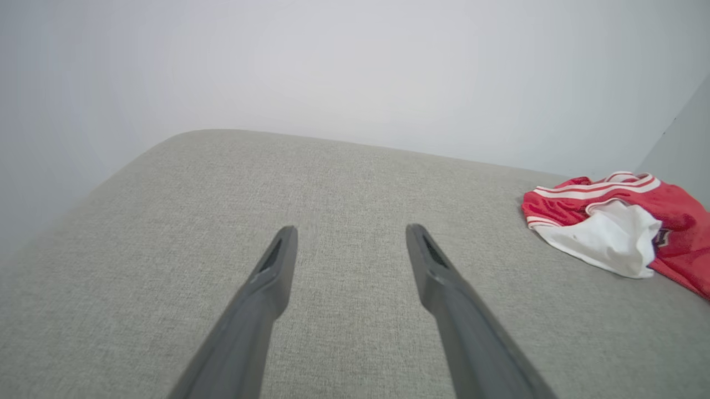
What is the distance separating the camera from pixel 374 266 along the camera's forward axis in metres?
0.237

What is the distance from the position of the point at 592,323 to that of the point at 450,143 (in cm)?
42.6

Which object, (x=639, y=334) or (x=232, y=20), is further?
(x=232, y=20)

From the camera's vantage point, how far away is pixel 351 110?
1.775ft

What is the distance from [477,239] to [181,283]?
269 mm

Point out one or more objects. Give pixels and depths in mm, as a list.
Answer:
- garment (621, 228): 256 mm

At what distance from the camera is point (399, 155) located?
420 millimetres

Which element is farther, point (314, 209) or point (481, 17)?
point (481, 17)

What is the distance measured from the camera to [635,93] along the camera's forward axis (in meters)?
0.537

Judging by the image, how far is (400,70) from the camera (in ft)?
1.649

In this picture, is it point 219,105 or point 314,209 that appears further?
point 219,105

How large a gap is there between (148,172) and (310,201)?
21.7 centimetres

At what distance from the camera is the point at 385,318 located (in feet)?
0.665

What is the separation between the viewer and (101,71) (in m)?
0.493

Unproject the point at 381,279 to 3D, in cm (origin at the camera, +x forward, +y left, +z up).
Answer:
(22.8, -2.3, -7.2)

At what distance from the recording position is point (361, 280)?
0.225 meters

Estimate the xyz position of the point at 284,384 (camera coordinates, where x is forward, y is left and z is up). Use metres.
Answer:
(0.167, 0.043, -0.119)

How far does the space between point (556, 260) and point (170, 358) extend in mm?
334
